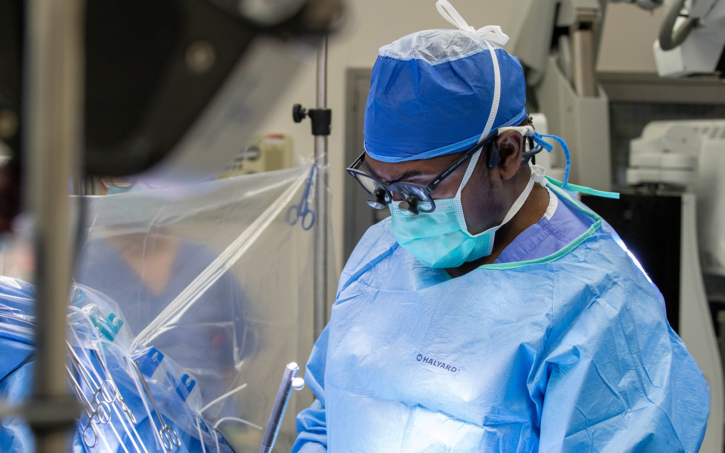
Question: How long is the teal surgical mask, as best you can tell?
A) 17.0 cm
B) 11.2 cm
Answer: A

Question: Quick check: how far is the eyeglasses at (414, 191) from the teal surgical mask at (450, 228)?
A) 2.6 cm
B) 5.6 cm
C) 11.7 cm
D) 24.7 cm
Answer: B

